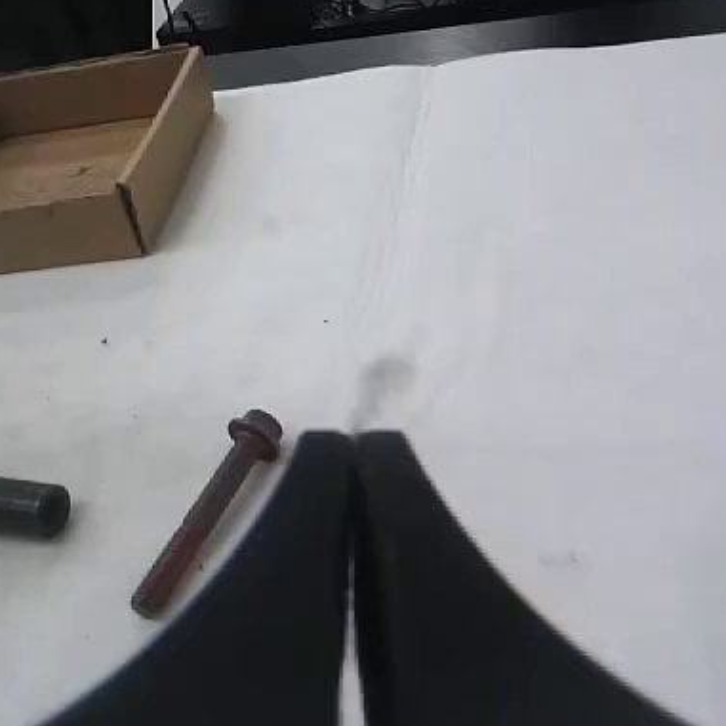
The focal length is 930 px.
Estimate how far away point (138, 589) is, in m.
0.290
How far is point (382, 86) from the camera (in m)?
0.546
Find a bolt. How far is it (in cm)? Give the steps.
Location: (254, 433)
Endpoints: (154, 616), (267, 415)
Size in pixels = sqrt((267 - 154)^2 + (616 - 415)^2) = 231 px
Real size ≈ 7.3 cm
Distance from the camera = focal length * real size / size in pixels = 930 * 7.3 / 231 = 29.4 cm
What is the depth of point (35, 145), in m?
0.577
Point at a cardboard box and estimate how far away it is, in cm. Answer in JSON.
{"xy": [56, 166], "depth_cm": 54.8}
